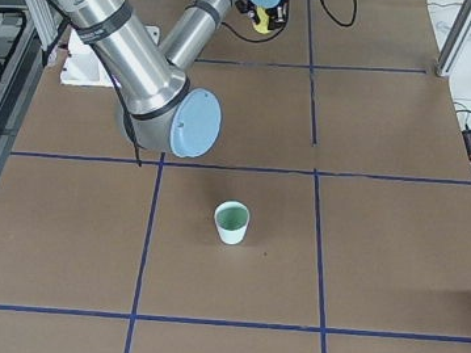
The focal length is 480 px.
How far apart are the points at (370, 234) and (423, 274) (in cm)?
14.3
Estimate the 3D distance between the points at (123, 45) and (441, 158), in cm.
90.7
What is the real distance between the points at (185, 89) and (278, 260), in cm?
48.5
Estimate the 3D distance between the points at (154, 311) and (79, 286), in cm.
17.7
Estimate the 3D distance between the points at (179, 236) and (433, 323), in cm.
58.1
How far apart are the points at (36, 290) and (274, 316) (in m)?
0.521
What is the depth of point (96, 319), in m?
1.018
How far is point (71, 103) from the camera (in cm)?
137.5
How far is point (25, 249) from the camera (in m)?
1.111
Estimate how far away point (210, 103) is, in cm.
82.6
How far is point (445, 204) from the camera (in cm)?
118.3
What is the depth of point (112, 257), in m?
1.100
